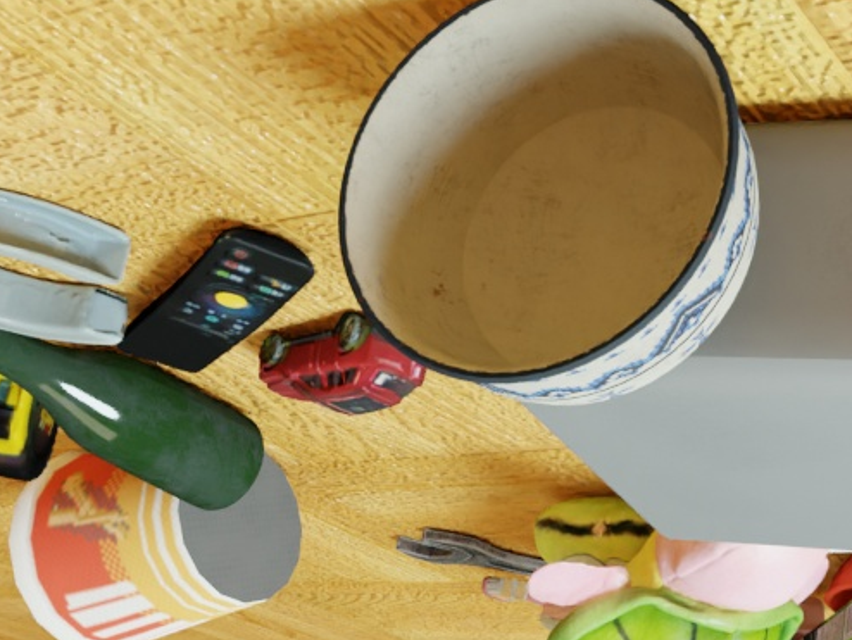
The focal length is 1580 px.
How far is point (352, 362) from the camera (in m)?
0.692
